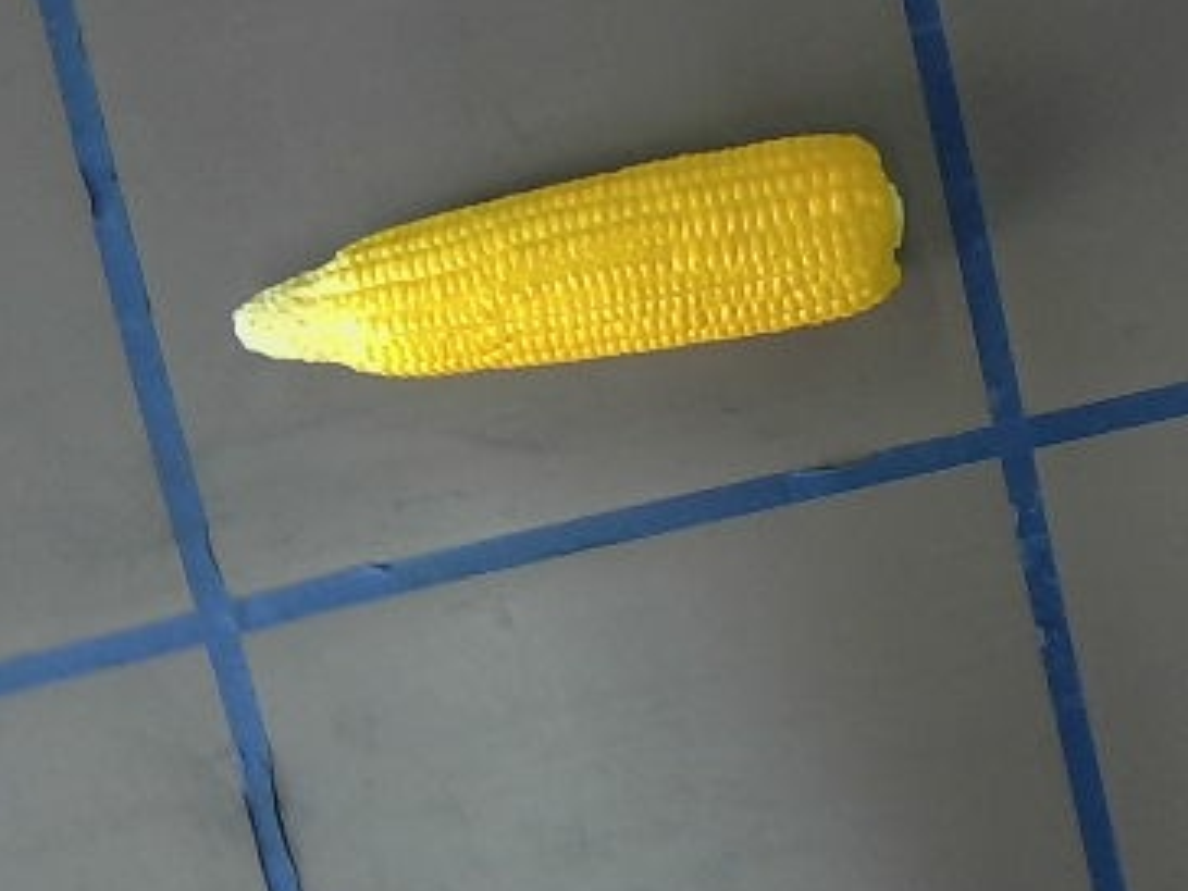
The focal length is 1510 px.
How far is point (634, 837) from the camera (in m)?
0.45
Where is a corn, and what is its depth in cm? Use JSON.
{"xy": [768, 236], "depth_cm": 39.2}
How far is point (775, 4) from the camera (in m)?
0.43
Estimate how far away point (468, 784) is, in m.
0.45
